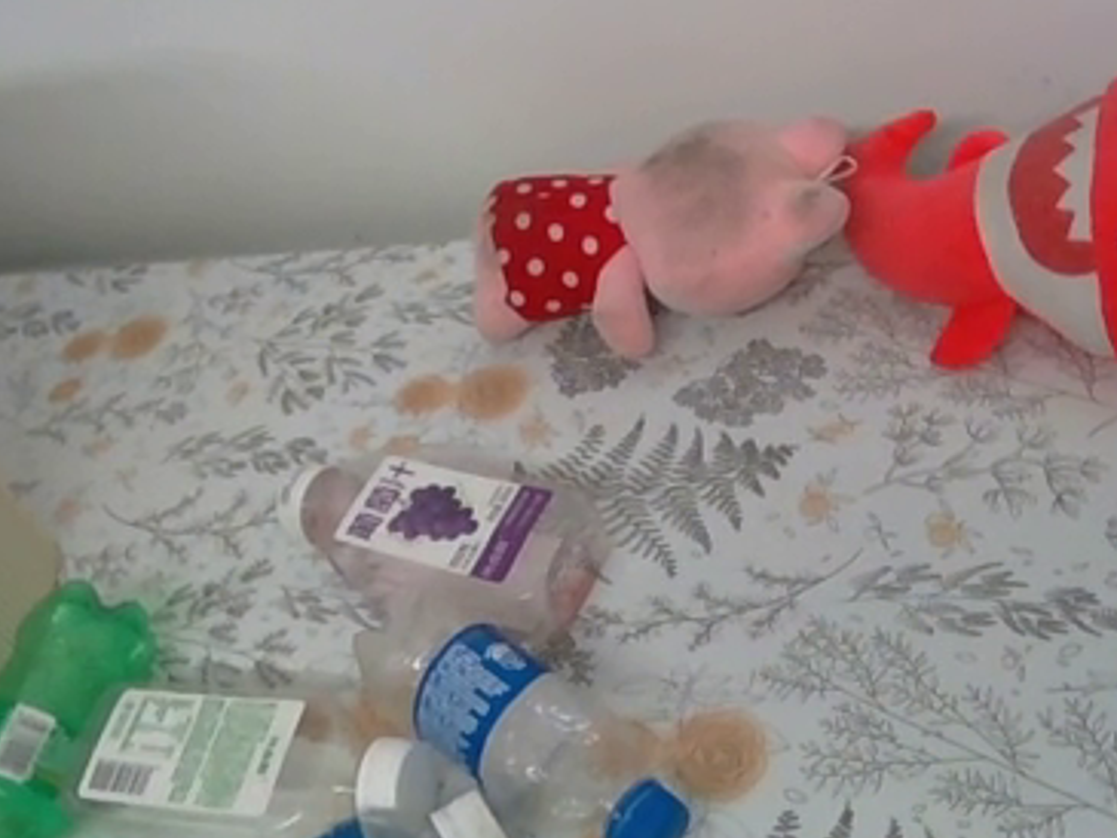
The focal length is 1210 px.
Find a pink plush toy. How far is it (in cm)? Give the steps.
Position in the image: (708, 227)
Endpoints: (475, 297), (840, 193)
Apparent size = √((840 - 475)² + (297 - 193)²) = 380 px
True size ≈ 19.6 cm
Depth = focal length · true size / apparent size = 1210 · 19.6 / 380 = 62.4 cm
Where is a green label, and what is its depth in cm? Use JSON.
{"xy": [179, 750], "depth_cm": 50.5}
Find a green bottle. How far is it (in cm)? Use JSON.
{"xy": [1, 781], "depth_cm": 50.1}
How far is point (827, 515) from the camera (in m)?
0.54
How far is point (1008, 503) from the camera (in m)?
0.52
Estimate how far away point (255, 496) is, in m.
0.65
